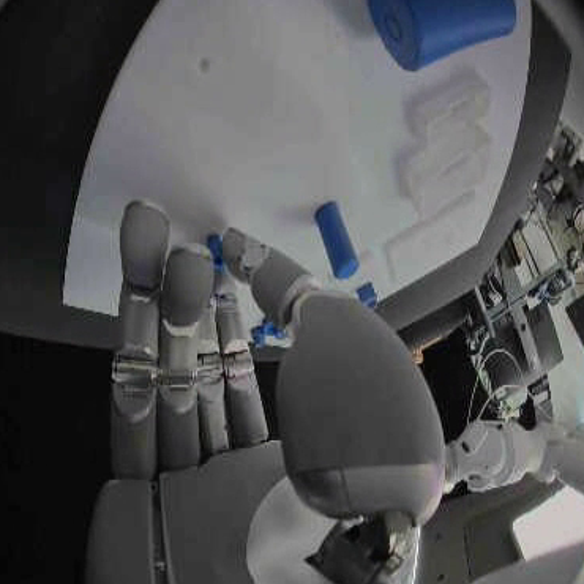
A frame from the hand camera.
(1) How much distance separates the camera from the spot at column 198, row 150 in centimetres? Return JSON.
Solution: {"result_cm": 8.7}
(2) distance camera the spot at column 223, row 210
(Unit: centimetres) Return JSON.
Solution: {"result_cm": 11.9}
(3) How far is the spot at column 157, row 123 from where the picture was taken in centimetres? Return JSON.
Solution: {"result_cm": 7.0}
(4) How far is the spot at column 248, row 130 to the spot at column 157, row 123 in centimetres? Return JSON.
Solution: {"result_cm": 4.1}
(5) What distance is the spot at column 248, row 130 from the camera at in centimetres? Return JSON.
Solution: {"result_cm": 8.8}
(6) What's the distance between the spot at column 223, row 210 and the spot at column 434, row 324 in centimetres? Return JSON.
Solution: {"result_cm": 153.8}
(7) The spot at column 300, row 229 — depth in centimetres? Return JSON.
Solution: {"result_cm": 15.4}
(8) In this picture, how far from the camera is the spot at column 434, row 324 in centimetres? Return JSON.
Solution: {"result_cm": 126.3}
